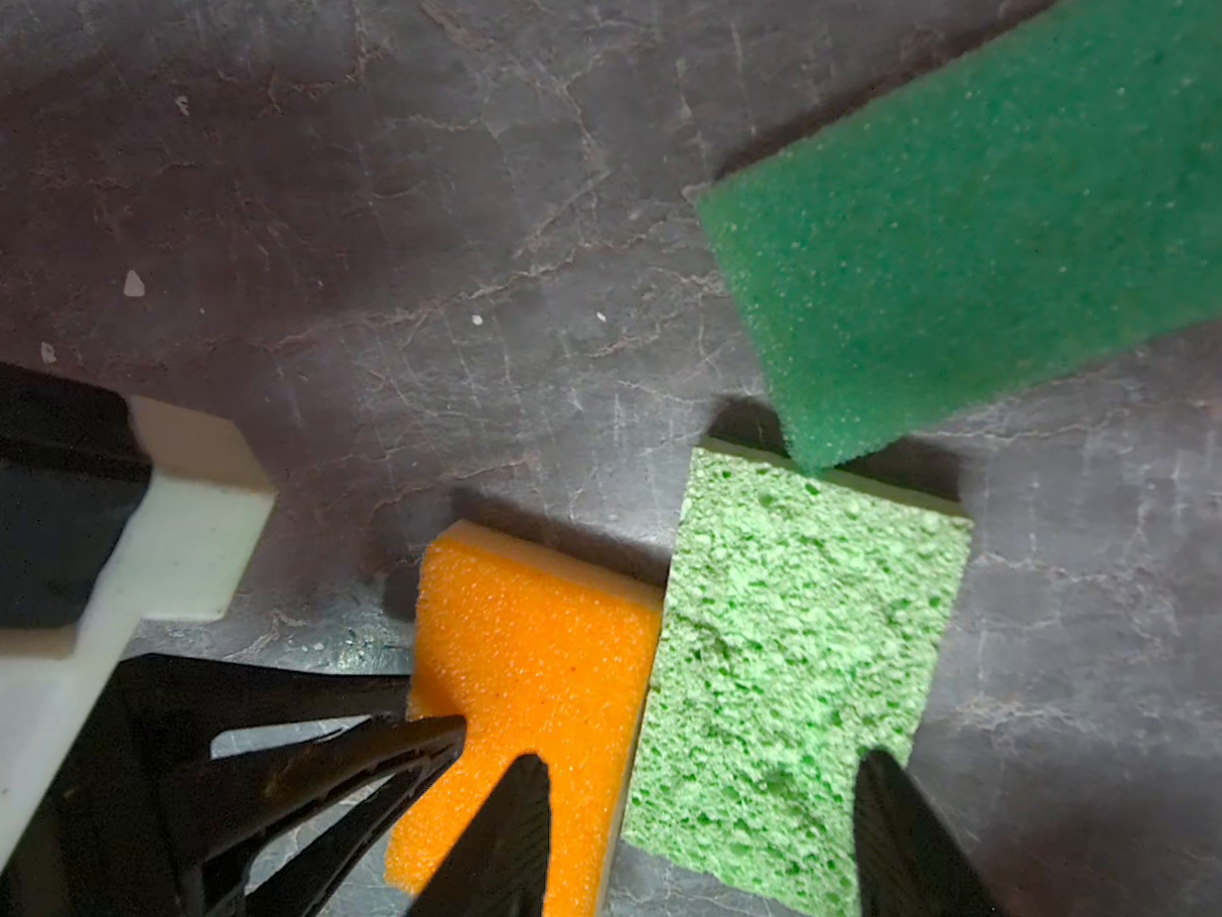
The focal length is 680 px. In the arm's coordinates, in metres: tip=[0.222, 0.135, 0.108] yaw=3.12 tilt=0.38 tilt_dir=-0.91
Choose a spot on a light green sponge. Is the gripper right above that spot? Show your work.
Light green sponge: at (816, 569)
Where the gripper would land: (774, 569)
Gap right in the image ≈ 0.010 m
Gap up in the image ≈ 0.000 m
Image right, in the arm's axes = (cos(yaw), sin(yaw)) = (cos(3.12), sin(3.12)) = (-1.000, 0.022)
Image up, in the arm's axes = (-sin(yaw), cos(yaw)) = (-0.022, -1.000)
Move = gap right × image right + gap up × image up = 0.010 × (-1.000, 0.022) + 0.000 × (-0.022, -1.000) = (-0.010, 0.000) m
Target = tip + move = (0.222, 0.135) + (-0.010, 0.000) = (0.212, 0.135) m
Distance to move = √((-0.010)² + 0.000²) = 0.010 m
Lined up (within 0.02 m)? 0.010 < 0.02, so yes
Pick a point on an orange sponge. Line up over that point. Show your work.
Orange sponge: at (534, 629)
Where the gripper would land: (774, 569)
Gap right in the image ≈ -0.068 m
Gap up in the image ≈ -0.023 m
Image right, in the arm's axes = (cos(yaw), sin(yaw)) = (cos(3.12), sin(3.12)) = (-1.000, 0.022)
Image up, in the arm's axes = (-sin(yaw), cos(yaw)) = (-0.022, -1.000)
Move = gap right × image right + gap up × image up = -0.068 × (-1.000, 0.022) + (-0.023) × (-0.022, -1.000) = (0.069, 0.022) m
Target = tip + move = (0.222, 0.135) + (0.069, 0.022) = (0.291, 0.157) m
Distance to move = √(0.069² + 0.022²) = 0.072 m
Lined up before moving (within 0.02 m)? 0.072 ≥ 0.02, so no
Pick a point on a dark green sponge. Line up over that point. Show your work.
Dark green sponge: at (1071, 195)
Where the gripper would land: (774, 569)
Gap right in the image ≈ 0.060 m
Gap up in the image ≈ 0.083 m
Image right, in the arm's axes = (cos(yaw), sin(yaw)) = (cos(3.12), sin(3.12)) = (-1.000, 0.022)
Image up, in the arm's axes = (-sin(yaw), cos(yaw)) = (-0.022, -1.000)
Move = gap right × image right + gap up × image up = 0.060 × (-1.000, 0.022) + 0.083 × (-0.022, -1.000) = (-0.062, -0.082) m
Target = tip + move = (0.222, 0.135) + (-0.062, -0.082) = (0.160, 0.053) m
Distance to move = √((-0.062)² + (-0.082)²) = 0.103 m
Lined up before moving (within 0.02 m)? 0.103 ≥ 0.02, so no
